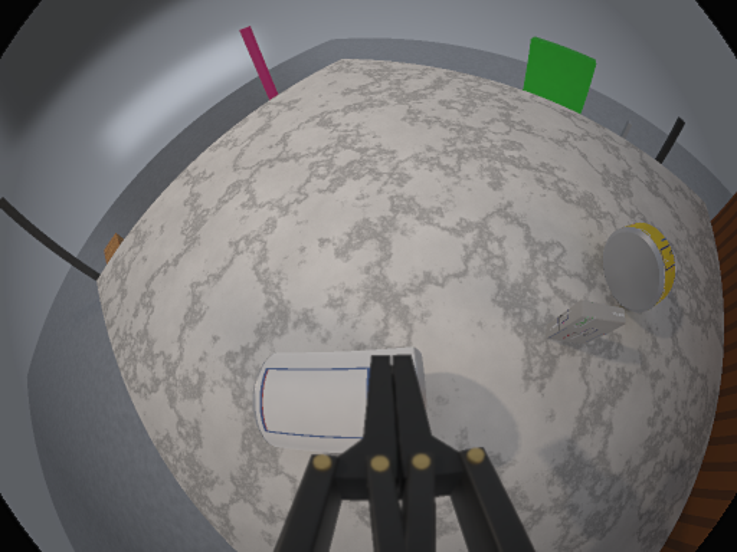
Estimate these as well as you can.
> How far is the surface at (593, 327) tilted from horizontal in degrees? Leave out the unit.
90
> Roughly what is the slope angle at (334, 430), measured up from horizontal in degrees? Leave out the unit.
29
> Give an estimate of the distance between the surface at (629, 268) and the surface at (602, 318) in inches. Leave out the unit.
4
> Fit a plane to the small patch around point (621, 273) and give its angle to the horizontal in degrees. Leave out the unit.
90
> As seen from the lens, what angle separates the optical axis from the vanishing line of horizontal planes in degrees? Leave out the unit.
62
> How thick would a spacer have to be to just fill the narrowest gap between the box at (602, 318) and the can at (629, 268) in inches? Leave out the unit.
2
